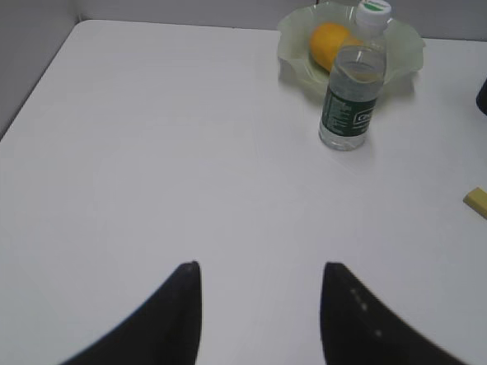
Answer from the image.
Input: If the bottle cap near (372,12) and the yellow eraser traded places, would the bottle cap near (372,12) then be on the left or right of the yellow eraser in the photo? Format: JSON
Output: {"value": "right"}
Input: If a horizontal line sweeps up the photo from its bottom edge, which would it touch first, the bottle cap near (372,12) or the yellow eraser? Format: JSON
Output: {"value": "the yellow eraser"}
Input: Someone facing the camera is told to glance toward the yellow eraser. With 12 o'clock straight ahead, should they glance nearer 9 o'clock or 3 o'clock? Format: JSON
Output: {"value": "9 o'clock"}
